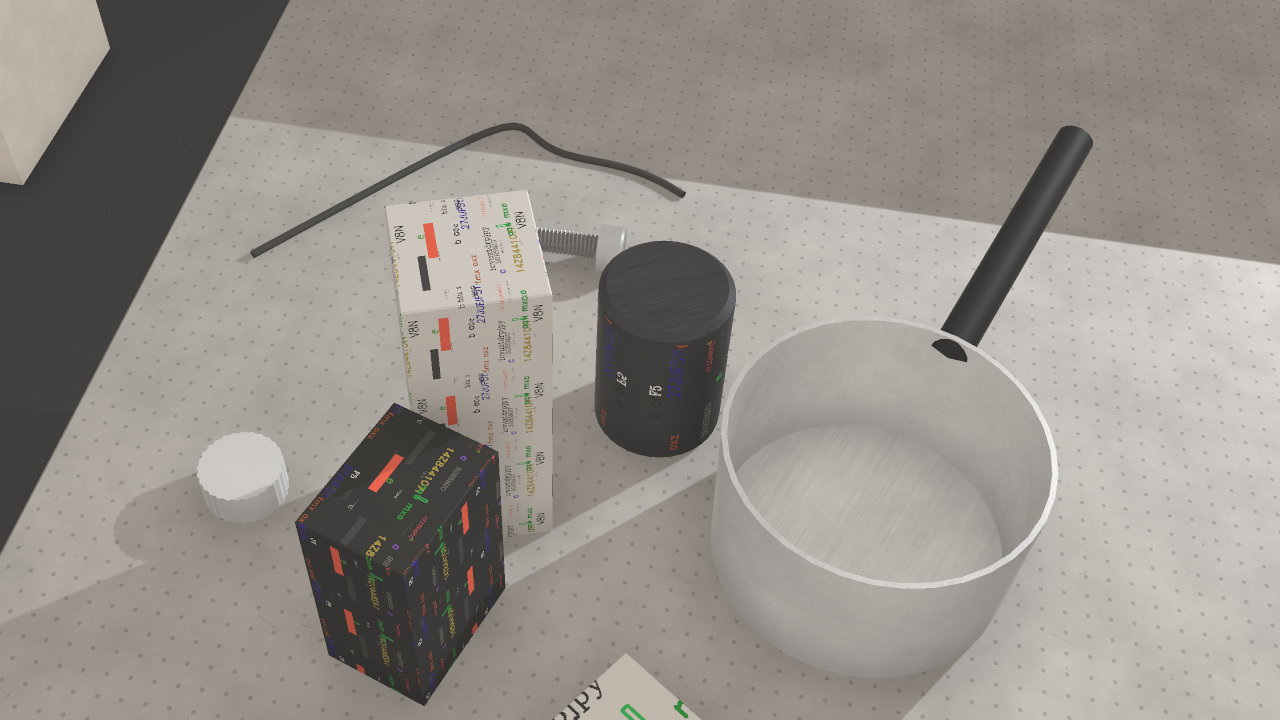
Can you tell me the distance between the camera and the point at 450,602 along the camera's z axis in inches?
27.08

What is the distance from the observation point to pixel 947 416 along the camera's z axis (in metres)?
0.802

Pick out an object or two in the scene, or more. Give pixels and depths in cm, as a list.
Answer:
- cap (243,477): 77.2 cm
- pot (889,471): 81.7 cm

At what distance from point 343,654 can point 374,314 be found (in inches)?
9.46

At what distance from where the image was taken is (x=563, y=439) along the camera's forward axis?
0.826m

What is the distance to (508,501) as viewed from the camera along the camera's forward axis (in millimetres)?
754

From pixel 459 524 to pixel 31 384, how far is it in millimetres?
1512

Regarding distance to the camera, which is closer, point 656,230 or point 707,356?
point 707,356

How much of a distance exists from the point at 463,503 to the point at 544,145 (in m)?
0.394

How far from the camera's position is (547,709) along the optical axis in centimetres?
71.8

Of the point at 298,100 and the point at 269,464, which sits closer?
the point at 269,464

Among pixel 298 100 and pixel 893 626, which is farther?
pixel 298 100

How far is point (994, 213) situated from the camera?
3.164 ft

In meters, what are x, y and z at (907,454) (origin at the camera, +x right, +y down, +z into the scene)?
(0.156, 0.055, 0.826)

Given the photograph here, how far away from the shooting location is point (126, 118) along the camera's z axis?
2320mm

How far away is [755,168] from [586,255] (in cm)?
15.3

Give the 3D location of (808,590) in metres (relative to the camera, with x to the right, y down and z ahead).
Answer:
(0.082, 0.112, 0.688)

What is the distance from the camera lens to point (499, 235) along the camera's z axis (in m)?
0.658
